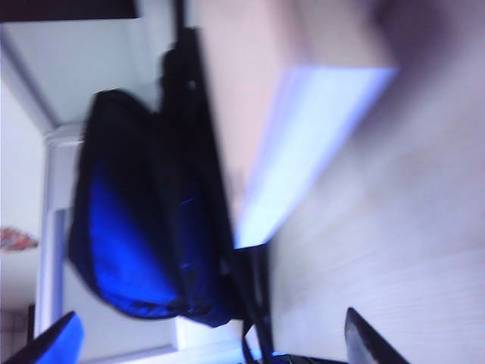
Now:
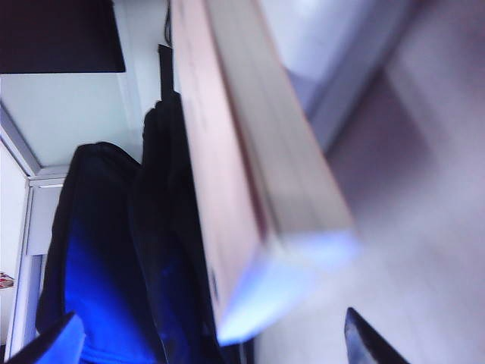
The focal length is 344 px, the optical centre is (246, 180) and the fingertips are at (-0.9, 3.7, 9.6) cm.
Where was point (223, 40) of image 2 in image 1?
out of view
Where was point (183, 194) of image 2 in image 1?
[200, 128]
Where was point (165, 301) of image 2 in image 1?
[185, 233]
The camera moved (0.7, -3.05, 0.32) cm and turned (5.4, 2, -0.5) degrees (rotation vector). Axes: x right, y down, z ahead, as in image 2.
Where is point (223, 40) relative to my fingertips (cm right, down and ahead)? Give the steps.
In image 1: out of view, so can't triangulate
Depth ~ 11.1 cm
Right of the camera = (x - centre x) * depth / focal length = (223 - 246) * 11.1 / 344 = -0.7 cm
Down from the camera = (y - centre y) * depth / focal length = (40 - 180) * 11.1 / 344 = -4.5 cm
From the fingertips = (right, down, depth) - fingertips = (-0.7, -4.5, 11.1) - (-0.9, 3.7, 9.6) = (0.2, -8.2, 1.5) cm
Is that point where the fingertips would close? no
